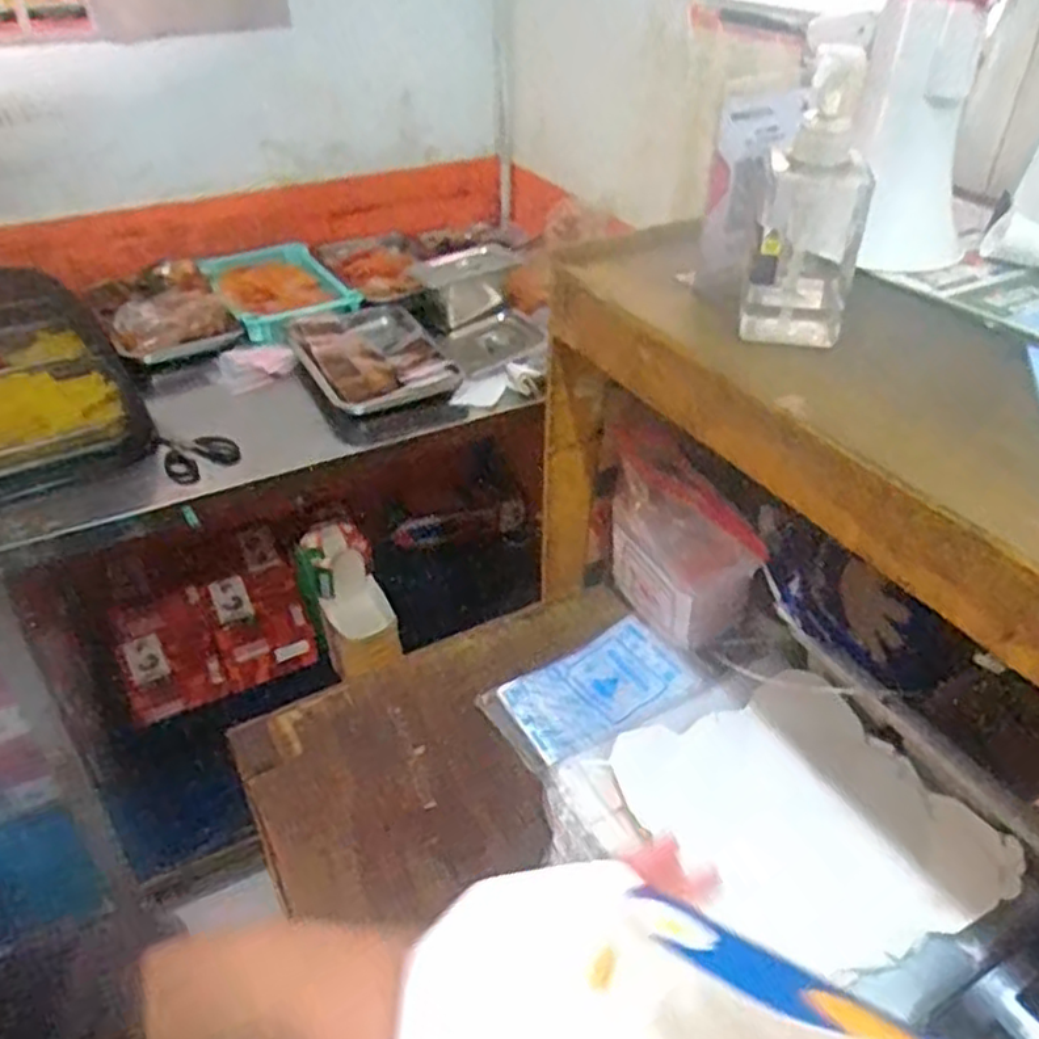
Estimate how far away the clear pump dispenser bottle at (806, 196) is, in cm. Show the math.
Endpoints: (846, 44), (786, 344)
Real span ≈ 20.5 cm
Span in the image = sqrt((846 - 786)^2 + (344 - 44)^2) = 306 px
Focal length ≈ 860 px
Distance = focal length * real span / span in the image = 860 * 20.5 / 306 = 57.6 cm
